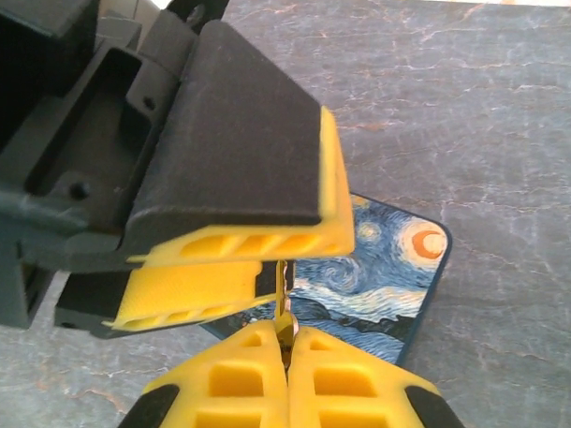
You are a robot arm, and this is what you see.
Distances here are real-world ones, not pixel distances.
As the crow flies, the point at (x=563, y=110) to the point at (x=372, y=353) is 31.8 cm.
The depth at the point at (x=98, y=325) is 10.7 cm.
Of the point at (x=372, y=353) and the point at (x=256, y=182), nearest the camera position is the point at (x=256, y=182).
